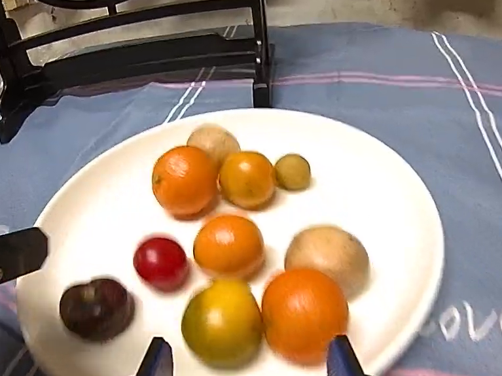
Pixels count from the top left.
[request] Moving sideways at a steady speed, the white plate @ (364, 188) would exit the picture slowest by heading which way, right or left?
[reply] left
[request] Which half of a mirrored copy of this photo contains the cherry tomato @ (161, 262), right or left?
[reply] right
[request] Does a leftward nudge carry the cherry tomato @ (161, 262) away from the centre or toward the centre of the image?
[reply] away from the centre
